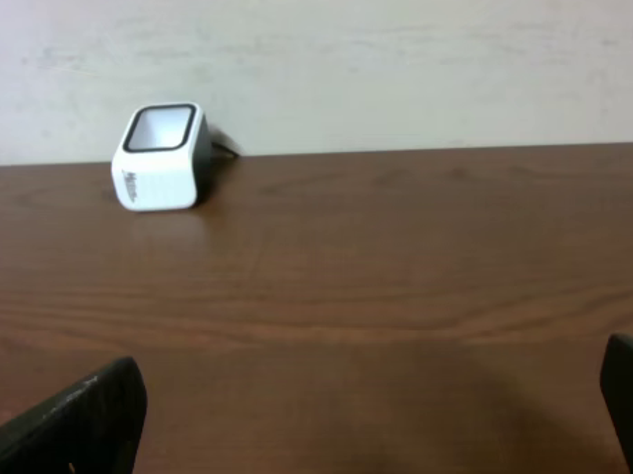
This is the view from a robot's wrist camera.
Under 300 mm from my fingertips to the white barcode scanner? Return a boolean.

False

